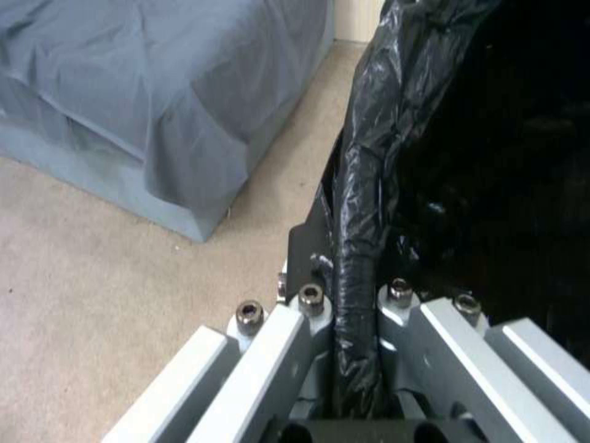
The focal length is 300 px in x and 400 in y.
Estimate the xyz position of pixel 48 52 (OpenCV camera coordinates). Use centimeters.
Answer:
(-43.6, -22.8, 52.1)

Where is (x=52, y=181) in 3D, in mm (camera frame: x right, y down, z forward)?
(-702, -96, 855)

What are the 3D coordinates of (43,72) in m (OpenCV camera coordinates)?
(-0.438, -0.199, 0.514)

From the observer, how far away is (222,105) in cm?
51.3

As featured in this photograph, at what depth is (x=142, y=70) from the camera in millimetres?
458

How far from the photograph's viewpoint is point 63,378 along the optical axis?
0.53m

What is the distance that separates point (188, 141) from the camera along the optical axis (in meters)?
0.47

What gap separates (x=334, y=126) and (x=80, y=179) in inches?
26.60

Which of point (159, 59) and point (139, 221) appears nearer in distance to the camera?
point (159, 59)

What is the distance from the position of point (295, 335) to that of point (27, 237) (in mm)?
943

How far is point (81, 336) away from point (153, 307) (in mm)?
139

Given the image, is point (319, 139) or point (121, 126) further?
point (319, 139)

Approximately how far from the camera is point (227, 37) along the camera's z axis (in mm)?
528

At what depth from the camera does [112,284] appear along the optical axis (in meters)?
0.63

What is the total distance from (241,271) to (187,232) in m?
0.14

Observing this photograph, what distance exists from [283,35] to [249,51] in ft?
0.42

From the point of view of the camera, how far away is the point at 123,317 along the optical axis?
585 millimetres

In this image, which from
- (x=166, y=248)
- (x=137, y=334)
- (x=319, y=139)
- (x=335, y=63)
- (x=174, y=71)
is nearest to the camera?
(x=174, y=71)

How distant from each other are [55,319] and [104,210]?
232 mm

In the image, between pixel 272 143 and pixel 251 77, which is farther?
pixel 272 143

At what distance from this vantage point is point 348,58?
1012mm

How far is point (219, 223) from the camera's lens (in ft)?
2.24

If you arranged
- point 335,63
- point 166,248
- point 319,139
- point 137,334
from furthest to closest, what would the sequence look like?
point 335,63 > point 319,139 > point 166,248 > point 137,334
